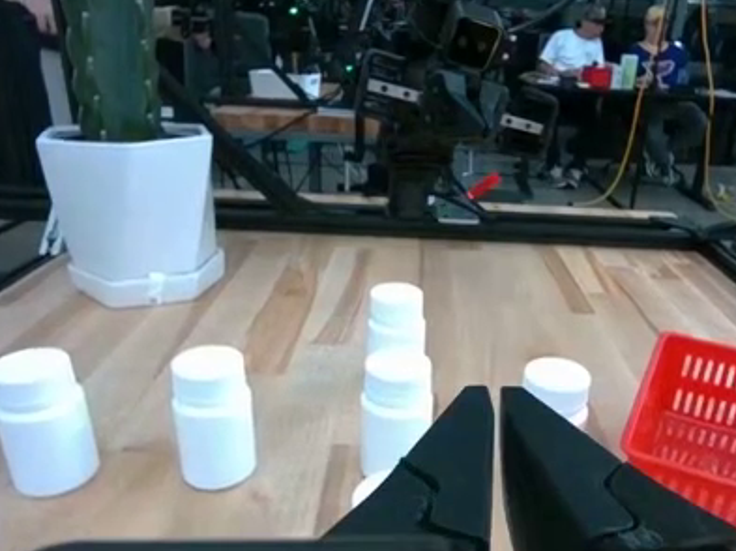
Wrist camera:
Question: If the gripper moved a little to the left in this view, would it get closer to the white cap @ (x=30, y=373)? Answer in JSON.
Answer: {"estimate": "yes"}

Question: To centre the white cap @ (x=30, y=373), which direction would be productive to pan, right or left? Answer in JSON.
Answer: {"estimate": "left"}

